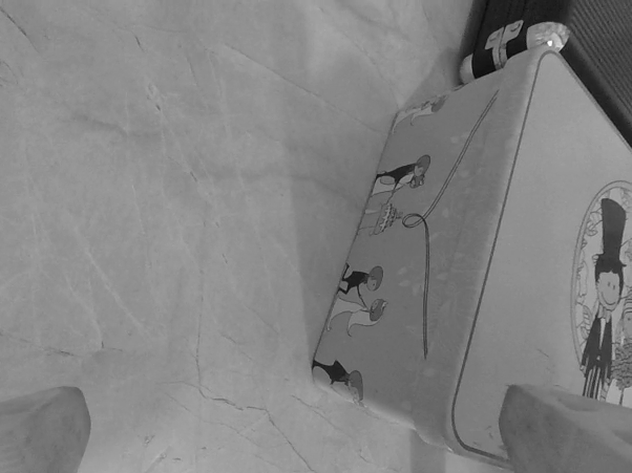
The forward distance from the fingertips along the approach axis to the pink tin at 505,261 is 0.072 meters.
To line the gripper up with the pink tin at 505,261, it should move 0.082 meters right and 0.000 meters up.
